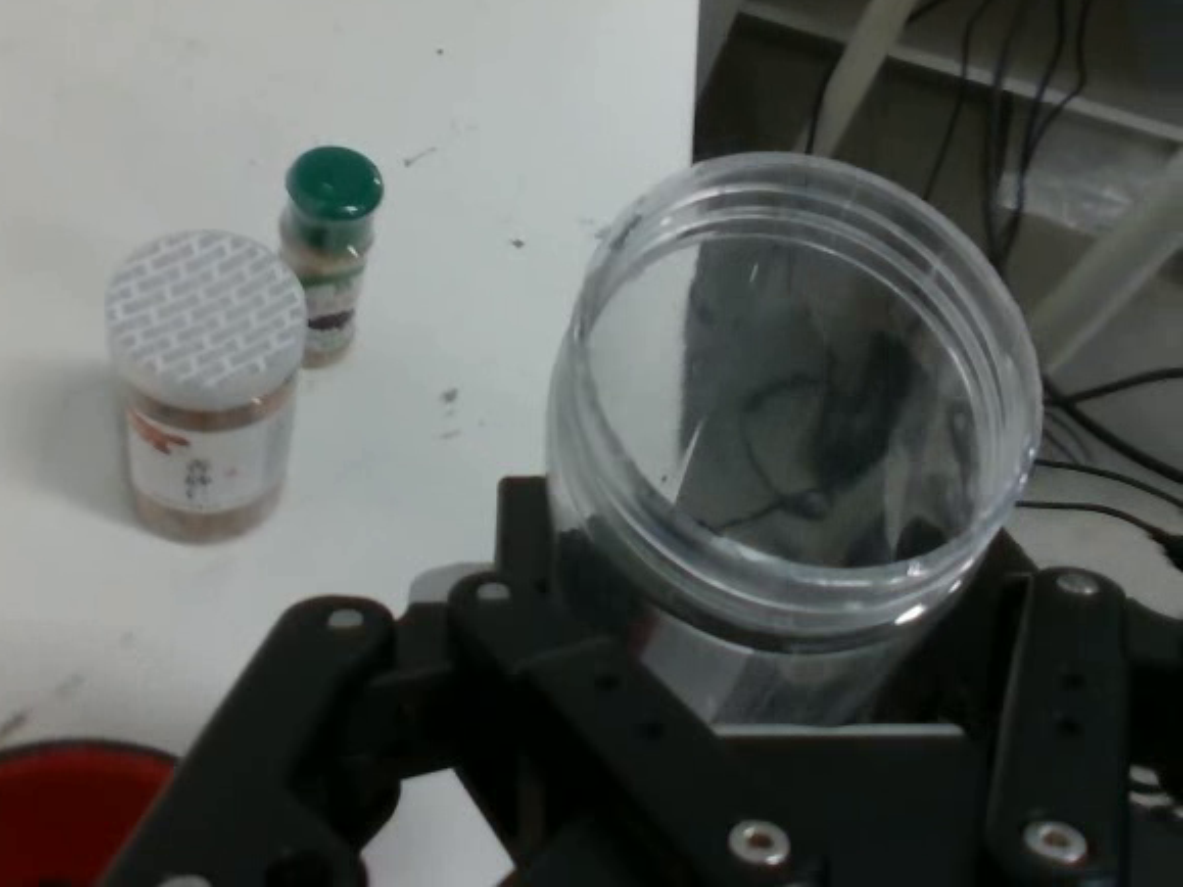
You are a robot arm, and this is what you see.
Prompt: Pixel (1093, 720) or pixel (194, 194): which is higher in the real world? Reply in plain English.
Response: Pixel (1093, 720) is higher.

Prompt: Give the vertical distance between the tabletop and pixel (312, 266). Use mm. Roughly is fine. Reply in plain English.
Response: Its height is 70 mm.

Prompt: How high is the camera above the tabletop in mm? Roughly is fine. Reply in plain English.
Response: The camera is at 459 mm.

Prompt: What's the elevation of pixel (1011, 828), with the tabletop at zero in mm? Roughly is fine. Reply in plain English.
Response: Its height is 369 mm.

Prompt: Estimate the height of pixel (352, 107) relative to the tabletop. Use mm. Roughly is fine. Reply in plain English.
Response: It's 0 mm up.

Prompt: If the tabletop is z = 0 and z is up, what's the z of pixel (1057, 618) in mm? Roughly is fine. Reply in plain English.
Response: It's 350 mm up.

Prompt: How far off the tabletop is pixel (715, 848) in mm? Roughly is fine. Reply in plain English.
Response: It's 369 mm up.

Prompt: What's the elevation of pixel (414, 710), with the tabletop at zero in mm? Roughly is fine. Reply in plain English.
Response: Its height is 326 mm.

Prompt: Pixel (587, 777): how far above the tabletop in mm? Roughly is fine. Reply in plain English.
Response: It's 355 mm up.

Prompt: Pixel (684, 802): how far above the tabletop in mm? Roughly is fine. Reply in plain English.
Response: It's 365 mm up.

